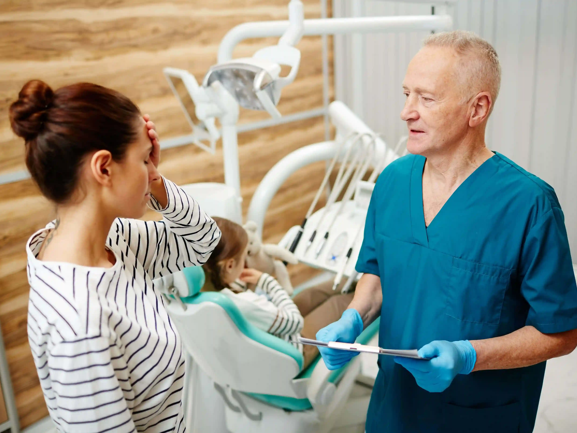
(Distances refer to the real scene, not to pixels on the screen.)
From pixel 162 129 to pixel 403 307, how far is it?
1.72 m

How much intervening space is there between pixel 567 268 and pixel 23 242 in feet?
6.41

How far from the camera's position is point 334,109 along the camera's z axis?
2671 millimetres

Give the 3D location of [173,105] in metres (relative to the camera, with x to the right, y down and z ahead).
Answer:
(-0.56, -0.55, 2.64)

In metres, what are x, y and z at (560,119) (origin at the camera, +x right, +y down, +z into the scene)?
(1.41, -0.50, 2.80)

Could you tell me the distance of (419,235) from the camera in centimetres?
125

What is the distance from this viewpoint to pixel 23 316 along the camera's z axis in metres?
2.21

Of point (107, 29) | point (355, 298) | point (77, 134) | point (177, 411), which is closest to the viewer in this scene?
point (77, 134)

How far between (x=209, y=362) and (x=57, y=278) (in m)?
0.93

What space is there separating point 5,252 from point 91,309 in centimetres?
149

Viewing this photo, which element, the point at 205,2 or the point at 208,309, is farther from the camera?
the point at 205,2

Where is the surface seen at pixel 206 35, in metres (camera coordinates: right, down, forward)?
(-0.42, -0.92, 2.74)

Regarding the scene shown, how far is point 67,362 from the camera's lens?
829 mm

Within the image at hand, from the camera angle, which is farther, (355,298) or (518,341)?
(355,298)

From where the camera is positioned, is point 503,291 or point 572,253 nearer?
point 503,291

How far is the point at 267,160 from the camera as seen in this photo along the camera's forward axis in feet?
10.8

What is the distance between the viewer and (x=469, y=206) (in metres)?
1.19

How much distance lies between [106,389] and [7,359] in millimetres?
1604

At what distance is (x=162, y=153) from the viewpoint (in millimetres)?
2627

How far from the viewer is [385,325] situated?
4.44ft

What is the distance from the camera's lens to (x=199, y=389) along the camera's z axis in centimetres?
201

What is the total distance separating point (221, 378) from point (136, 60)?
1.48 meters

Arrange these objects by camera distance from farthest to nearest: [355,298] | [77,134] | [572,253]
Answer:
[572,253]
[355,298]
[77,134]
